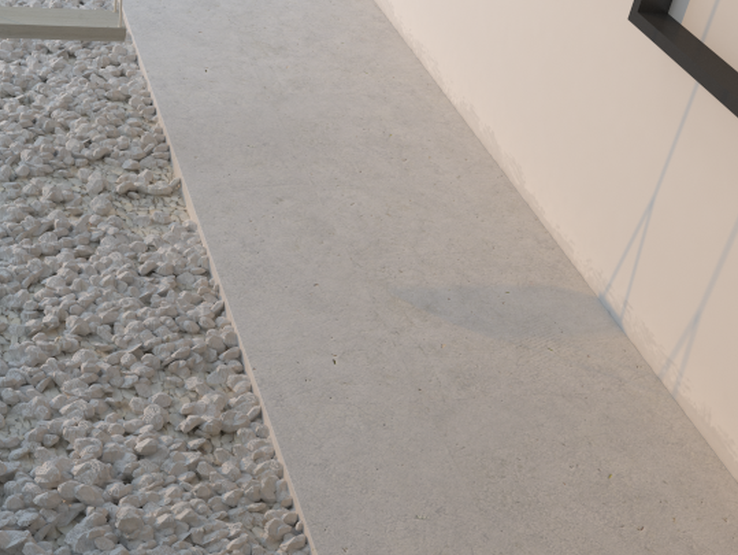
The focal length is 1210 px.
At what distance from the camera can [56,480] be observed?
8.26 ft

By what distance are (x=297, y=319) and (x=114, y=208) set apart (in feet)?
2.49

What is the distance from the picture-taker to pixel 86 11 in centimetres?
360

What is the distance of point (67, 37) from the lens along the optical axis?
3.53 meters

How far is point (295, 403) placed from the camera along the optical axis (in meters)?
2.86

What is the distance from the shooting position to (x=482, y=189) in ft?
13.0

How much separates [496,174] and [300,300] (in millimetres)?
1089

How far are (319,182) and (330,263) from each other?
46 centimetres

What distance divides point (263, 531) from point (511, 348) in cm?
96

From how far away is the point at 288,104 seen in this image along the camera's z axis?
4223mm

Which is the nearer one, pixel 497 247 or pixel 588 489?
pixel 588 489

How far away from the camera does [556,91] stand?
3752mm

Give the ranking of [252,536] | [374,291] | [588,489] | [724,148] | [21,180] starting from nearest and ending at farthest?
[252,536] → [588,489] → [724,148] → [374,291] → [21,180]

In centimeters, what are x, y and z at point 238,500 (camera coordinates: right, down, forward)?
(-28, 48, 259)

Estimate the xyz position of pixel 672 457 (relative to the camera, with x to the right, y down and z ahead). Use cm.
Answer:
(73, 43, 296)

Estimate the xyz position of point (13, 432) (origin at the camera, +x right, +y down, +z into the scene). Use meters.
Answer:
(-0.81, 0.35, 2.67)

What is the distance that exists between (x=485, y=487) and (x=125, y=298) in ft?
3.49

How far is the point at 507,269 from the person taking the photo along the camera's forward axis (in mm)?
3564

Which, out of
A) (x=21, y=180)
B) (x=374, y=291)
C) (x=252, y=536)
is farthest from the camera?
(x=21, y=180)

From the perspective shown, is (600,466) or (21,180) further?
(21,180)

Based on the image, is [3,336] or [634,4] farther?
[634,4]

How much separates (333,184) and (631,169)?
0.92 metres

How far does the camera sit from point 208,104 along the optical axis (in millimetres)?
4119
